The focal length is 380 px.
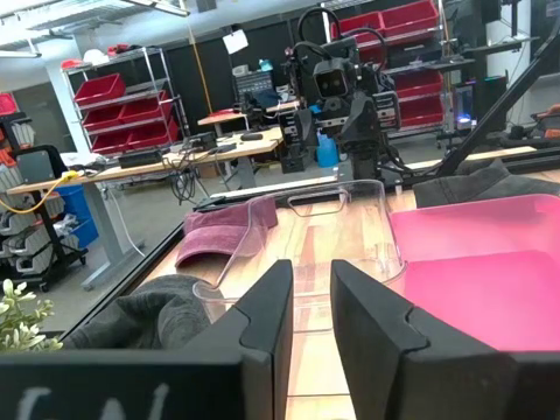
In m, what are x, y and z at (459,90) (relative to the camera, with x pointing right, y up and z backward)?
(1.630, 1.088, -3.432)

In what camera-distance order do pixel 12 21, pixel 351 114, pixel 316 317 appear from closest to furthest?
1. pixel 316 317
2. pixel 351 114
3. pixel 12 21

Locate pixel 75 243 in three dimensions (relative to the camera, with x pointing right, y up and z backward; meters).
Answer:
(-1.659, -0.270, -3.036)

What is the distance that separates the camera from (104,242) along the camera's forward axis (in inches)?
110.03

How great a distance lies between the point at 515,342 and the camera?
323 millimetres

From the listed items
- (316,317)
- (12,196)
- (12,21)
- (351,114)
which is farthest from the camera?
(12,21)

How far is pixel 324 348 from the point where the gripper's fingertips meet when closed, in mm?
282

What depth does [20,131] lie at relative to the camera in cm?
274.2

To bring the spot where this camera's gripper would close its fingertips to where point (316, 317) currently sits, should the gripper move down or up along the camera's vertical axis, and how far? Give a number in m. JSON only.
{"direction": "down", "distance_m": 0.099}

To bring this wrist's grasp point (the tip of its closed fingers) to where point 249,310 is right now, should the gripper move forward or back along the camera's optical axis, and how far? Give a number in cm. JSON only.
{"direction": "back", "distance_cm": 3.7}

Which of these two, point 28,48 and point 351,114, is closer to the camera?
point 351,114

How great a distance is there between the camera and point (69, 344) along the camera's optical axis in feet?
1.223

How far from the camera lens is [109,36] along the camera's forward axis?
448.1 cm

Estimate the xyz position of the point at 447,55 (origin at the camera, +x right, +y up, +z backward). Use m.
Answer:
(1.523, 1.406, -3.430)

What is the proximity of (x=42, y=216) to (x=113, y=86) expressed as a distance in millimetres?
2042

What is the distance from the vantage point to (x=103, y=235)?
278.0 centimetres

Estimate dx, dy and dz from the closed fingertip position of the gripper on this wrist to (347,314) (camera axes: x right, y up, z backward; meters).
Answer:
(0.006, -0.004, 0.022)

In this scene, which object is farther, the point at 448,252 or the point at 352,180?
the point at 352,180

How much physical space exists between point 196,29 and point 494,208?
448.2 cm

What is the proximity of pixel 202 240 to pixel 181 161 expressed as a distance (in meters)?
1.630

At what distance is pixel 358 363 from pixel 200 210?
775 millimetres

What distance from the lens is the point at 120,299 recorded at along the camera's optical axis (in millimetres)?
420

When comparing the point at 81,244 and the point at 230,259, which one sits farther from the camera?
the point at 81,244

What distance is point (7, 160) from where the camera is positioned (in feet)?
8.730

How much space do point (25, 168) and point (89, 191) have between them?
0.463 m

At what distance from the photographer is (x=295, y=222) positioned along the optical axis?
681 millimetres

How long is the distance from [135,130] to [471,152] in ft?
13.719
